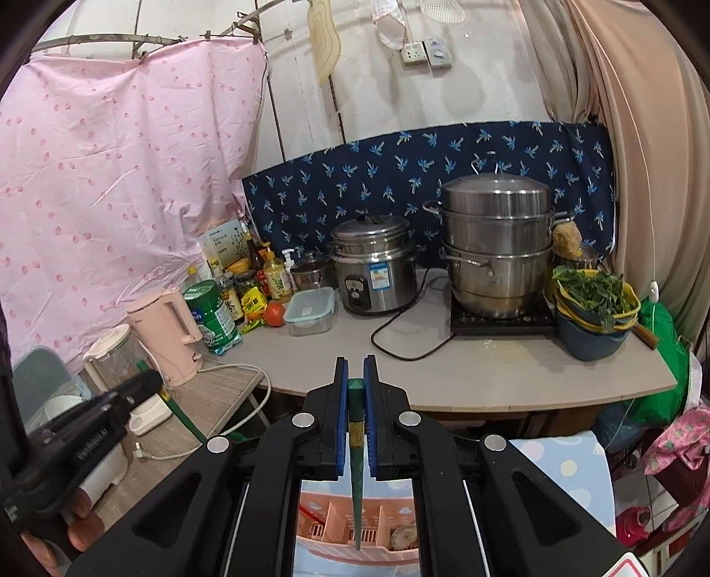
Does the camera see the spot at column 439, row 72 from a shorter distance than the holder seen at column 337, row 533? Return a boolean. False
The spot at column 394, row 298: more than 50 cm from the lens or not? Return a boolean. True
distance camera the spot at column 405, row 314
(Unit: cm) It's 80 cm away.
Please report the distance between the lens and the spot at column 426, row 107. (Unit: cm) The spot at column 426, row 107 sits about 81 cm away.
